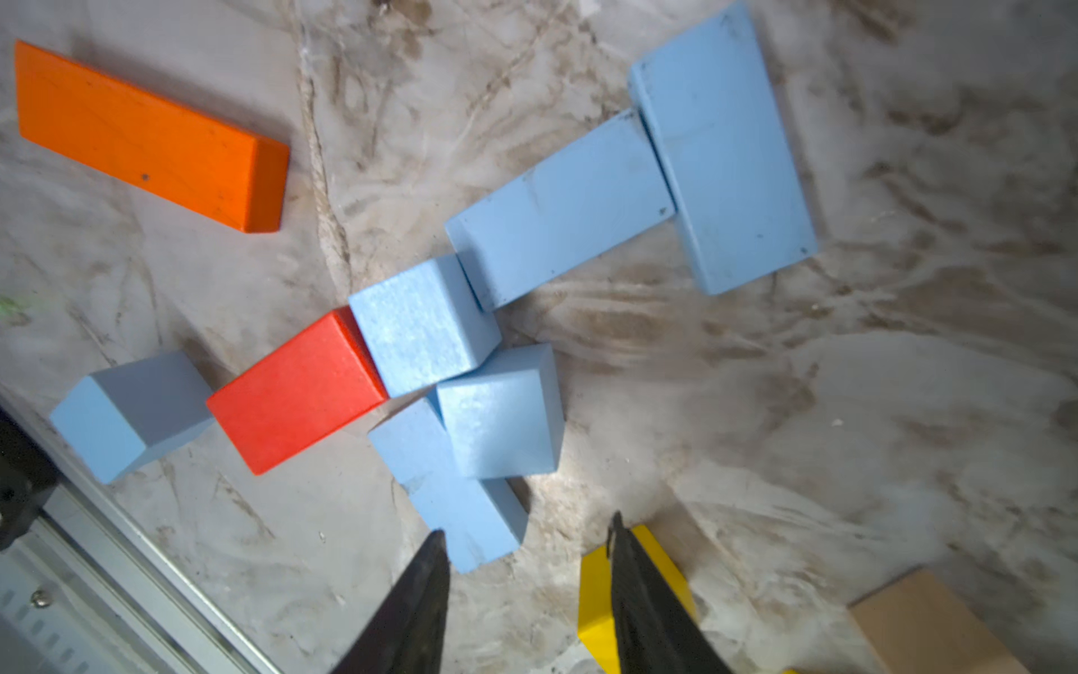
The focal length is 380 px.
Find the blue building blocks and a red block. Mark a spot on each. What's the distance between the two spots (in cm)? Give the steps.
Blue building blocks: pixel (419, 327), depth ≈ 10.3 cm
Red block: pixel (291, 391), depth ≈ 11.5 cm
Difference across the image ≈ 4.6 cm
Depth difference = 11.5 - 10.3 = 1.2 cm
Distance = sqrt(difference across the image^2 + depth difference^2) = sqrt(4.6^2 + 1.2^2) = 4.8 cm
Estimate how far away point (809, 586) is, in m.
0.13
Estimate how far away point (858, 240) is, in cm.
10.8
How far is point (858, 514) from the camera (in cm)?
12.5
